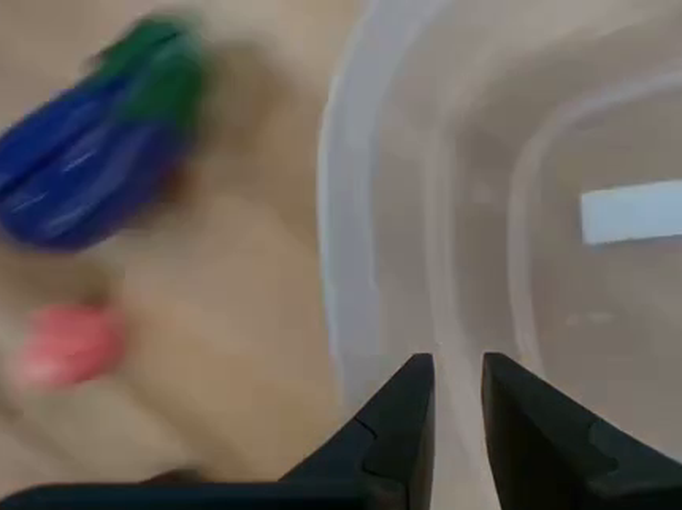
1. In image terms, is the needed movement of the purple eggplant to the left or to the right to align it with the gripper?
right
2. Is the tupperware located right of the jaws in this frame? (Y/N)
Y
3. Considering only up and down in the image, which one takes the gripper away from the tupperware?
down
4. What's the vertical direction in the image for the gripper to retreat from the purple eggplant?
down
